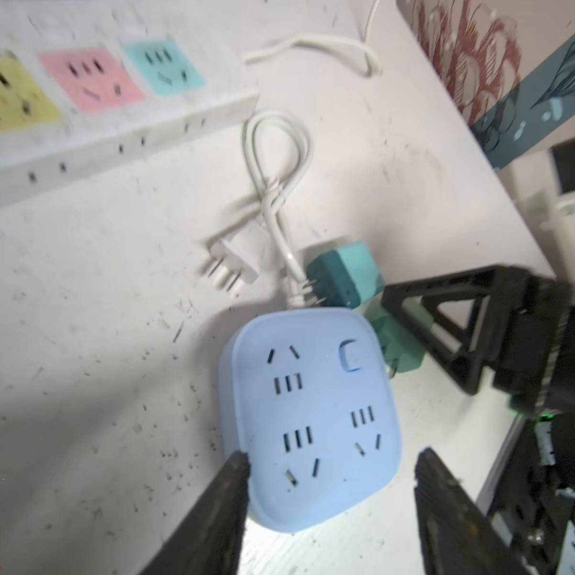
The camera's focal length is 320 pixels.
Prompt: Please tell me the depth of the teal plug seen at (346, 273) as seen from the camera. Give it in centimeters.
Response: It's roughly 21.9 cm from the lens.

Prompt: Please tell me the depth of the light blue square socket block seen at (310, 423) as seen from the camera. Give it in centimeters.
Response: It's roughly 16.4 cm from the lens.

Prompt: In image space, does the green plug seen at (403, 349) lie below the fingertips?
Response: No.

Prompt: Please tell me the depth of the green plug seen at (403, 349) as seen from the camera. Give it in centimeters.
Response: It's roughly 22.2 cm from the lens.

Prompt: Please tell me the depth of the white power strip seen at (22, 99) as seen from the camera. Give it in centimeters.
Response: It's roughly 14.4 cm from the lens.

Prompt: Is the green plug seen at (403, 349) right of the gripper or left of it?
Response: Pretty sure it's right.

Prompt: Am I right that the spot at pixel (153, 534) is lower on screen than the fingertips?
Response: Yes.

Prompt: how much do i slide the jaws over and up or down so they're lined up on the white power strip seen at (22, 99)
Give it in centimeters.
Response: Move 13.6 cm to the left and 9.0 cm up to align with the white power strip seen at (22, 99).

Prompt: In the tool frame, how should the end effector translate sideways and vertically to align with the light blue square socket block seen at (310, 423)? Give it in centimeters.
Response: Aligning the claw with the light blue square socket block seen at (310, 423) in the gripper frame takes 0.9 cm to the left and 4.7 cm down.

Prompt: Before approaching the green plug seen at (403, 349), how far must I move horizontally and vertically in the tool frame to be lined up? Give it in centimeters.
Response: To line the gripper up with the green plug seen at (403, 349) in its own frame, it should move 5.2 cm to the right and 5.1 cm down.

